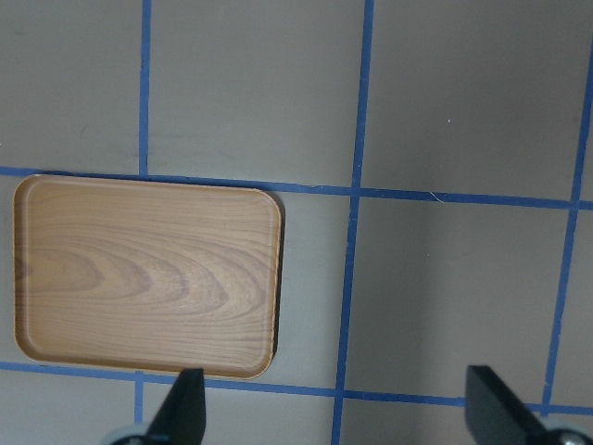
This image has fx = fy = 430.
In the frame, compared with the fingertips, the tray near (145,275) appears higher.
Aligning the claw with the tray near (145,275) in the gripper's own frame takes 19.6 cm left and 4.2 cm down.
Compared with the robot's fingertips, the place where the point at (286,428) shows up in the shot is lower.
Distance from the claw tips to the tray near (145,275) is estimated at 39.5 cm.
